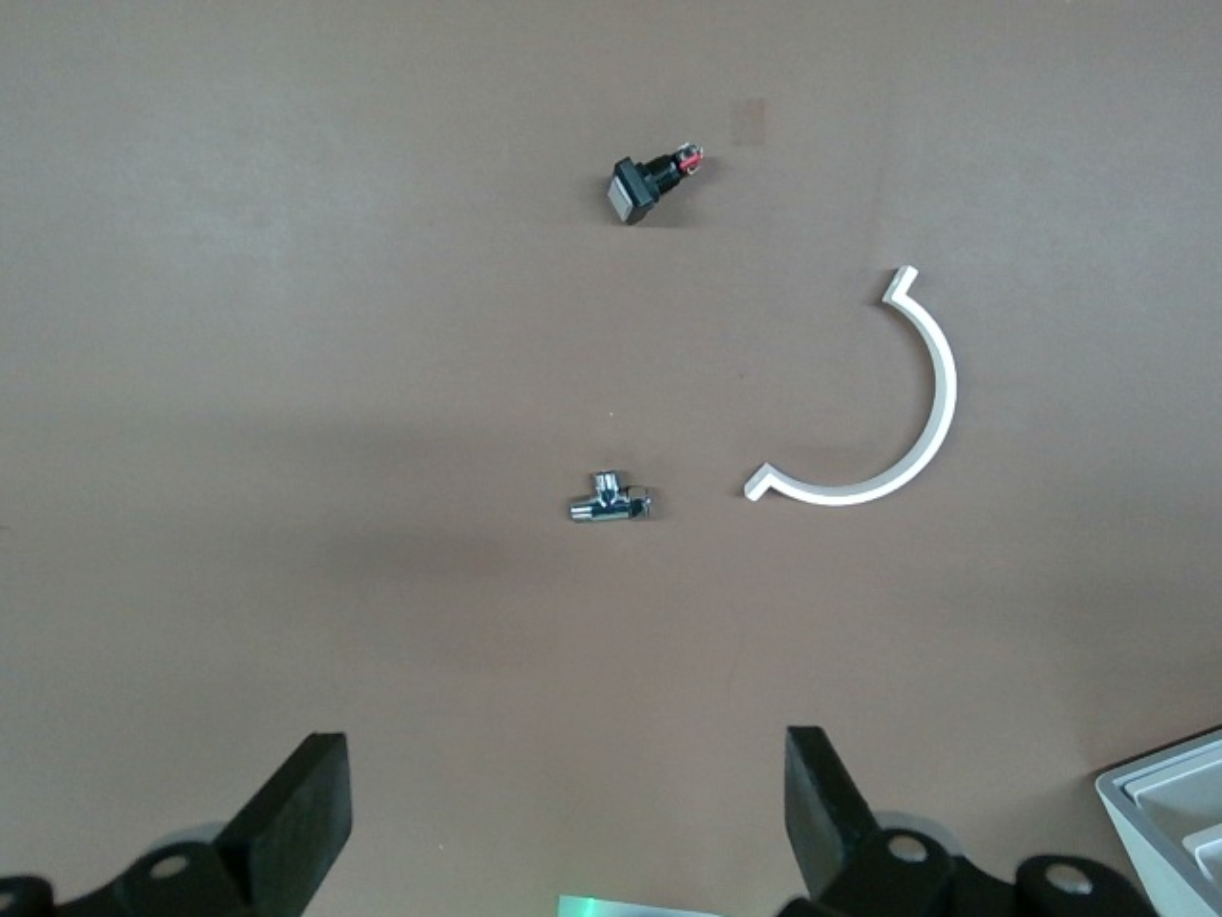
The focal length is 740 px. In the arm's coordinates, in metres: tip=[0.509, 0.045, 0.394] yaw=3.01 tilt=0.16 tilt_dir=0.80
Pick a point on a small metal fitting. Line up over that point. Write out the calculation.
Small metal fitting: pixel (613, 501)
Where the gripper would land: (653, 436)
Offset right in the image ≈ -0.028 m
Offset up in the image ≈ -0.046 m
Image right, in the arm's axes = (cos(yaw), sin(yaw)) = (cos(3.01), sin(3.01)) = (-0.991, 0.131)
Image up, in the arm's axes = (-sin(yaw), cos(yaw)) = (-0.131, -0.991)
Move = offset right · image right + offset up · image up = -0.028 · (-0.991, 0.131) + (-0.046) · (-0.131, -0.991) = (0.034, 0.042) m
Goal = tip + move = (0.509, 0.045) + (0.034, 0.042) = (0.543, 0.087) m
Distance to move = √(0.034² + 0.042²) = 0.054 m
Lined up before the move (within 0.02 m)? 0.054 ≥ 0.02, so no
